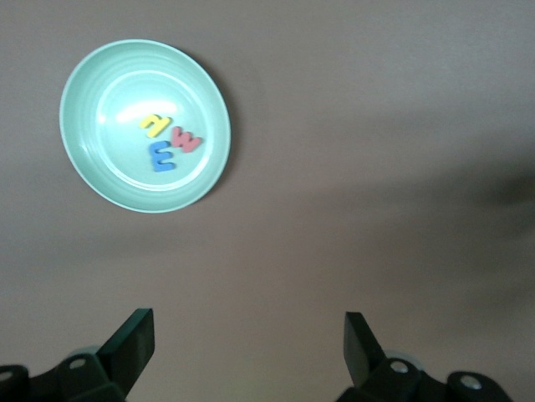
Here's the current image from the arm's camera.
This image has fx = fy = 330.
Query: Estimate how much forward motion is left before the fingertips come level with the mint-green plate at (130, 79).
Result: 23.8 centimetres
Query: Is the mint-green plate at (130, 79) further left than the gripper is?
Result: yes
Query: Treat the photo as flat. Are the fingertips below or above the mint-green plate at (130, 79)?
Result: below
